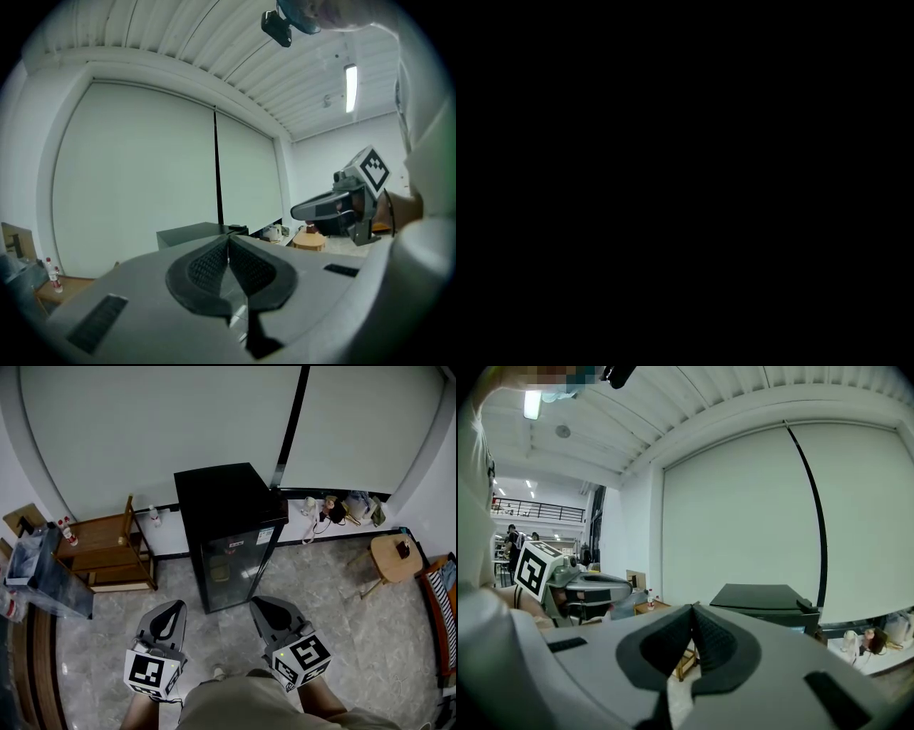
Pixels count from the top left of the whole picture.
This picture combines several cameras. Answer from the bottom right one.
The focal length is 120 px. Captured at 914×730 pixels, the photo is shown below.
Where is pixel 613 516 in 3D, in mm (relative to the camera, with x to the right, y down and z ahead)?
(-1645, -698, 2445)

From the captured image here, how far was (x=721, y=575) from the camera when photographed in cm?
114.9

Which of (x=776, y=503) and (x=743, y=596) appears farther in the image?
(x=776, y=503)

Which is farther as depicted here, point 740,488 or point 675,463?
point 675,463

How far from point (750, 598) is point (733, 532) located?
76.3 centimetres

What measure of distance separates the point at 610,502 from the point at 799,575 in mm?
3744

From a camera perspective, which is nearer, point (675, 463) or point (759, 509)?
point (759, 509)

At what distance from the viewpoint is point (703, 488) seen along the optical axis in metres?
1.298

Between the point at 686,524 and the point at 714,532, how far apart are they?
39.9cm

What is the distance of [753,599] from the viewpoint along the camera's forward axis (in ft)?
1.419

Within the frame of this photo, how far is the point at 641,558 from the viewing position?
1.629m

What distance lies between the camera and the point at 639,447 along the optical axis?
1.534 meters

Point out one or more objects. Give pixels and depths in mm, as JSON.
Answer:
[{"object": "fridge", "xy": [770, 600], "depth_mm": 390}]

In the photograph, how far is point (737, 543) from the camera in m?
1.062

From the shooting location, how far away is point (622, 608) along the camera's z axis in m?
1.158

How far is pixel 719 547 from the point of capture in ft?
3.844

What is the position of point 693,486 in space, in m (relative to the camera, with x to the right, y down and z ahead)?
(0.082, -0.761, 1.384)

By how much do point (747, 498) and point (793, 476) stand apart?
1.587 feet
